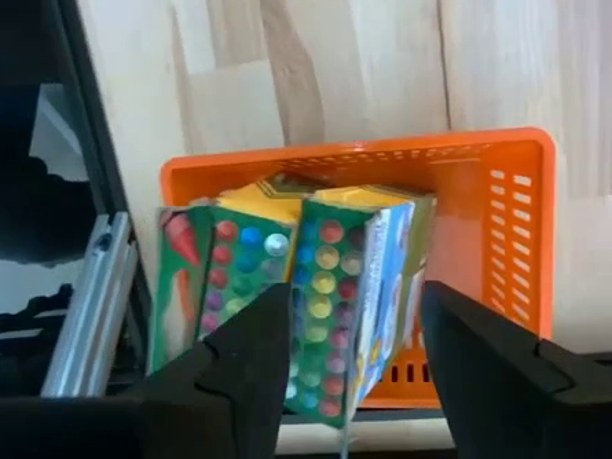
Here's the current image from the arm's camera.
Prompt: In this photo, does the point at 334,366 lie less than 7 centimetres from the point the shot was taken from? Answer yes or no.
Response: no

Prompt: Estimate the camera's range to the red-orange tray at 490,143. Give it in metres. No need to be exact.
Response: 0.16 metres

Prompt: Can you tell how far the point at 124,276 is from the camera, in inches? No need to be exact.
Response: 10 inches

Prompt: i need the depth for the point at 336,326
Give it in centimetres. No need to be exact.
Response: 15 centimetres

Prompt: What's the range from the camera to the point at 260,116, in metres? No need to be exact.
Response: 0.24 metres

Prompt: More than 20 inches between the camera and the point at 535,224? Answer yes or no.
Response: no

